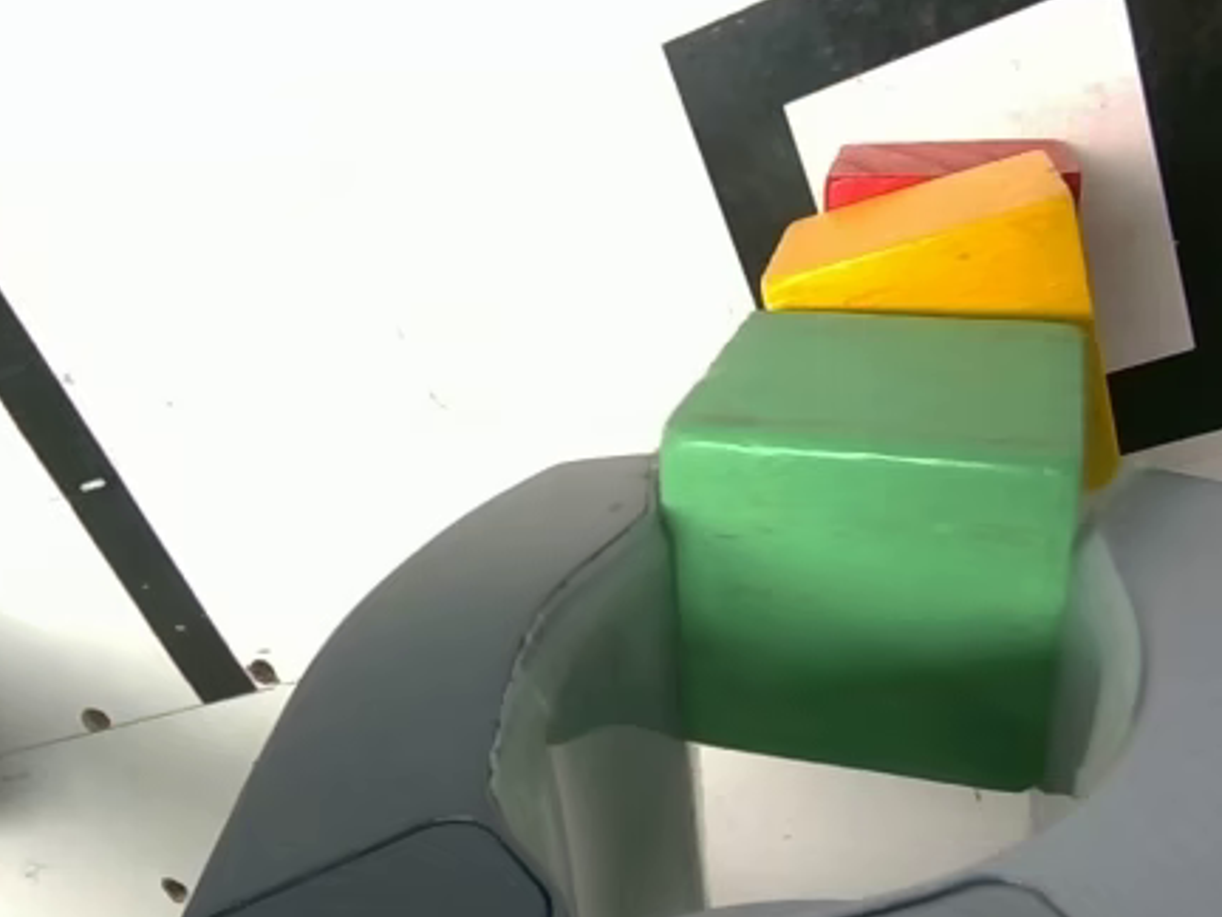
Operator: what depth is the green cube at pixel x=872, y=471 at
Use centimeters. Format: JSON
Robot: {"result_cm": 9.9}
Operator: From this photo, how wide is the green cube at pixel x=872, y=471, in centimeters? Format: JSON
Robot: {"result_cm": 3.7}
